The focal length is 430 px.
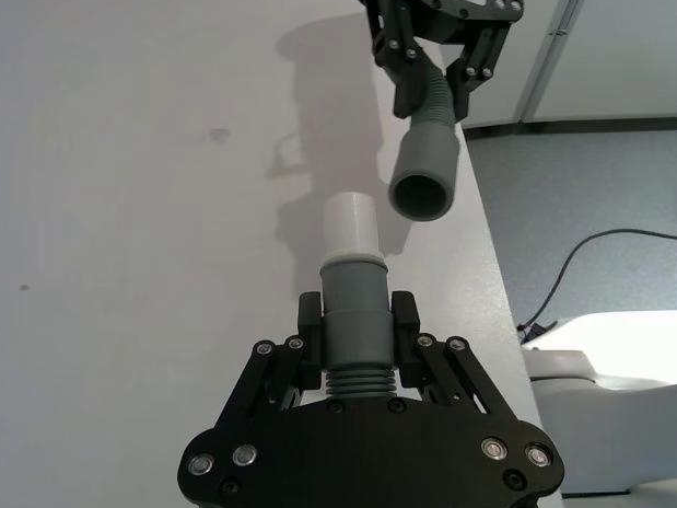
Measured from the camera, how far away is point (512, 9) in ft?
0.72

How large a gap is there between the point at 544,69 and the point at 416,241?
3.368 feet

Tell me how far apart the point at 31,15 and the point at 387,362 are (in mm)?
629

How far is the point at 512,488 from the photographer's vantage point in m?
0.09

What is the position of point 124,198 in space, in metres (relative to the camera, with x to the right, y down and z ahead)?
(-0.181, -0.047, 0.363)

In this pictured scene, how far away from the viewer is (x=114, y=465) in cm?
24.8

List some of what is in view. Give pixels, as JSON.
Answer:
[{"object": "cable", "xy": [569, 260]}, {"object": "socket", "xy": [422, 170]}]

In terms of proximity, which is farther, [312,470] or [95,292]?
[95,292]

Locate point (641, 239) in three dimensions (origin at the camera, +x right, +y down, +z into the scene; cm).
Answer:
(80.7, -3.9, 113.0)

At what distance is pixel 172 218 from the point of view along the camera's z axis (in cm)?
35.3

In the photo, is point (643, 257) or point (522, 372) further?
point (643, 257)

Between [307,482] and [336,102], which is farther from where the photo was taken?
[336,102]

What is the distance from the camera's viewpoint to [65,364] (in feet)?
0.92

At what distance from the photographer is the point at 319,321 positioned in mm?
155

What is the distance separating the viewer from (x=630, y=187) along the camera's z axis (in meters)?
1.24

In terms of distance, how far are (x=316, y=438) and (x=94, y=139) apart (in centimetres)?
40.0

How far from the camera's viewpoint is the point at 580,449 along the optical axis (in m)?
0.49

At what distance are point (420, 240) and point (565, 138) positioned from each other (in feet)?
4.19
